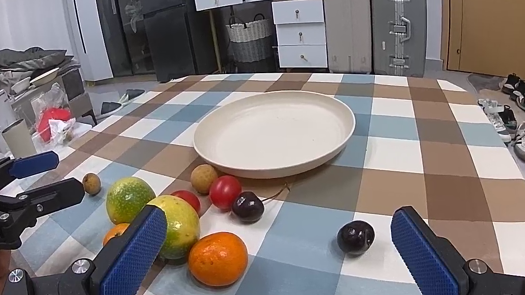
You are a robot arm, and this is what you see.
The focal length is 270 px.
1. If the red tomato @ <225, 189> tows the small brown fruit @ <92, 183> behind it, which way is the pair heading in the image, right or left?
right
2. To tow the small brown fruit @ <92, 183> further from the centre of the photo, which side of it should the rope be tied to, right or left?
left
